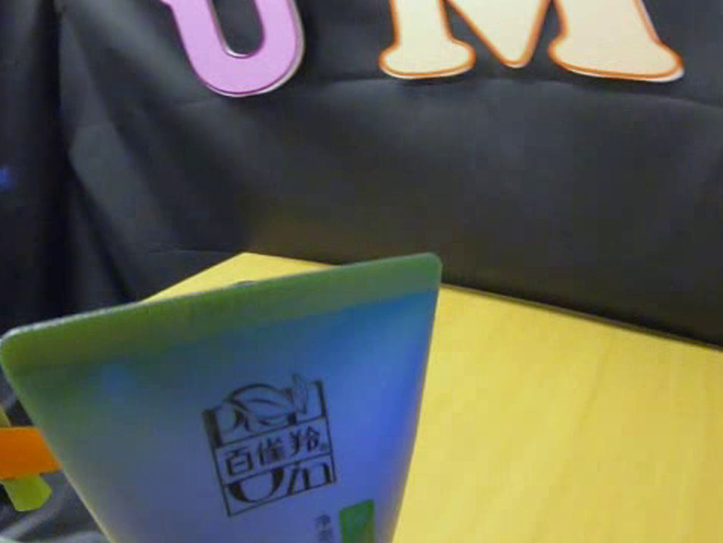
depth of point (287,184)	76cm
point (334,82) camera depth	64cm
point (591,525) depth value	29cm
